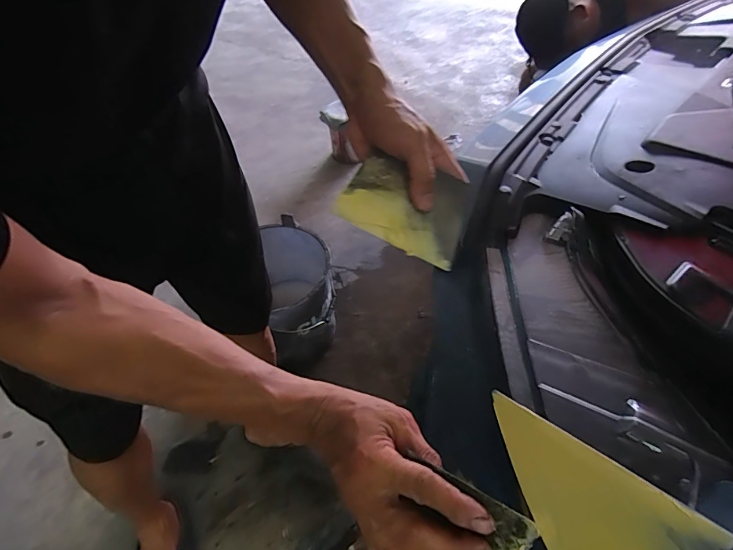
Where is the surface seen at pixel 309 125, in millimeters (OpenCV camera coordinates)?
(-309, -831, 2232)

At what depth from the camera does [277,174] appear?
2.12 m

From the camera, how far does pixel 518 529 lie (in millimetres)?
268

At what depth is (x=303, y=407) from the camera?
0.35m

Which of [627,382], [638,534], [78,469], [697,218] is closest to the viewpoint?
[638,534]

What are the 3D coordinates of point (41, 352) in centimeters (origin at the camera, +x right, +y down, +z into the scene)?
(-21.8, 5.1, 28.5)

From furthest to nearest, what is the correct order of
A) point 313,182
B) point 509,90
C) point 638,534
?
1. point 509,90
2. point 313,182
3. point 638,534

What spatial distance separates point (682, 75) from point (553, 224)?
0.46 meters

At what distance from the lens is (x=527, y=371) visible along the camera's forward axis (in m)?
0.36

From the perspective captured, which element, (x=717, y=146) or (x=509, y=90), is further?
(x=509, y=90)

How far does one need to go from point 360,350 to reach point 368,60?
989 millimetres

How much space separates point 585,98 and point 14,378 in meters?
0.88

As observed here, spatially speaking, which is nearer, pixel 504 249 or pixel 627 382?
pixel 627 382

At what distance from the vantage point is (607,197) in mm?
456

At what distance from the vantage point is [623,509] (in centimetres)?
24.2

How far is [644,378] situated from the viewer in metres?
0.33

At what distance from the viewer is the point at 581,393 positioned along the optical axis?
0.33 metres

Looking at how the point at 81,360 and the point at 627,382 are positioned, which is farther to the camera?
the point at 627,382

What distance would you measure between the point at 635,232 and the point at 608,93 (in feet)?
1.18

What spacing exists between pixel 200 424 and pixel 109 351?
835mm

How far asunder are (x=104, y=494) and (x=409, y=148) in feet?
2.31

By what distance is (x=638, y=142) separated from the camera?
0.51 meters

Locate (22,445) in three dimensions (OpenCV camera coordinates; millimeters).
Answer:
(-837, 413, 1042)
